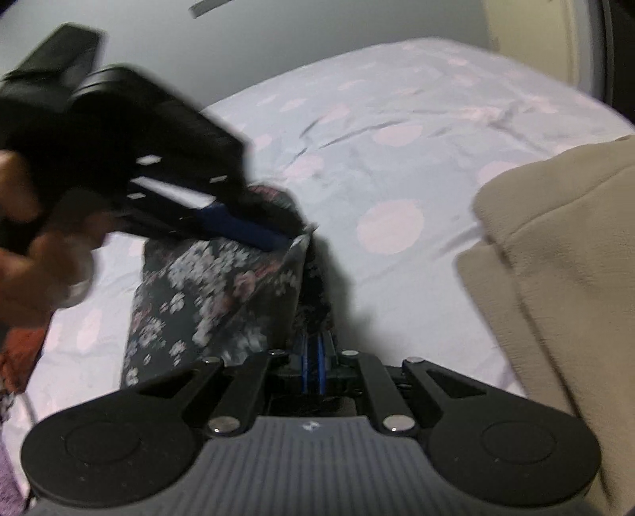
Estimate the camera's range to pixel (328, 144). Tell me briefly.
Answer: From the lens, pixel (328, 144) is about 42.8 cm away.
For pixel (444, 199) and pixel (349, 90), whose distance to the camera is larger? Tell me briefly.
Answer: Out of pixel (444, 199) and pixel (349, 90), the one further from the camera is pixel (349, 90).
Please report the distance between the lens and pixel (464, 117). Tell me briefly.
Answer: The estimated depth of pixel (464, 117) from the camera is 36.8 cm.
